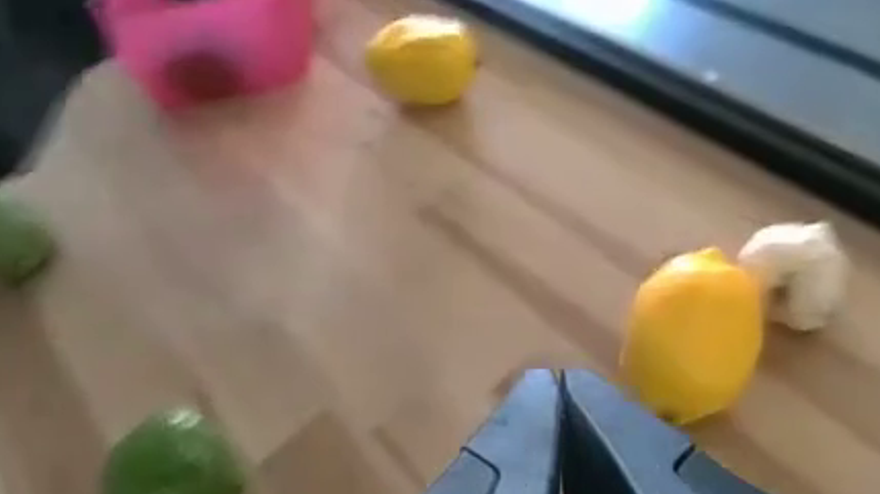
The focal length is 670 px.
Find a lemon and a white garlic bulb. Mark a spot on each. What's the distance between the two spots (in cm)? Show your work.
Lemon: pixel (690, 351), depth ≈ 23.7 cm
White garlic bulb: pixel (790, 255), depth ≈ 25.9 cm
Difference in the image plane ≈ 5.7 cm
Depth difference = 25.9 - 23.7 = 2.2 cm
Straight-line distance = √(difference in the image plane² + depth difference²) = √(5.7² + 2.2²) = 6.1 cm
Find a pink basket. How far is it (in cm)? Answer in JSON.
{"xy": [216, 46], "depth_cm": 41.4}
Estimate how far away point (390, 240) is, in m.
0.34
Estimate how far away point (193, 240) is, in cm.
36.2
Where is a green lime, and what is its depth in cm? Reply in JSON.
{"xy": [171, 484], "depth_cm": 23.2}
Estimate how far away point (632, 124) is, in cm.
37.6
